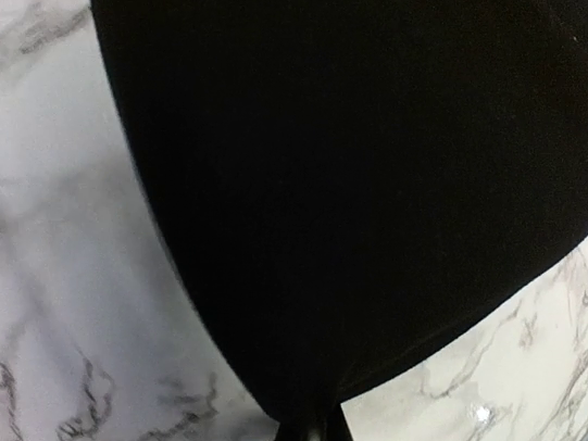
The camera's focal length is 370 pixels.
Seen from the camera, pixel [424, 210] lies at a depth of 9.7 centimetres.
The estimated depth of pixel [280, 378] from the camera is 8.8 centimetres.
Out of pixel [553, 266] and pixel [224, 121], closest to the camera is pixel [224, 121].
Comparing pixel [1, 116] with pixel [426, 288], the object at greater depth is pixel [426, 288].
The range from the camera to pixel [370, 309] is 9.4 centimetres.
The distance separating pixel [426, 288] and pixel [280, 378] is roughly 4.8 centimetres.
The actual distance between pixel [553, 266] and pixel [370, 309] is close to 10.5 centimetres.
